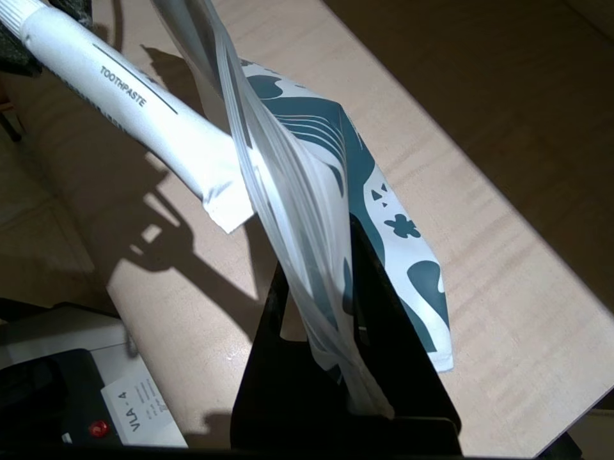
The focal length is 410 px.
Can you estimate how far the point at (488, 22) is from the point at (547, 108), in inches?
approx 3.0 in
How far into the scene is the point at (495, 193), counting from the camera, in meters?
It's about 0.242 m away.
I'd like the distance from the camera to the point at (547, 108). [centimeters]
Roughly 26.8 cm.
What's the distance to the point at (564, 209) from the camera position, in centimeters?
The camera is 24.1 cm from the point at (564, 209).
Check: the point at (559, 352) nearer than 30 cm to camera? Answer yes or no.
yes
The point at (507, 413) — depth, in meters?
0.198 m or so.
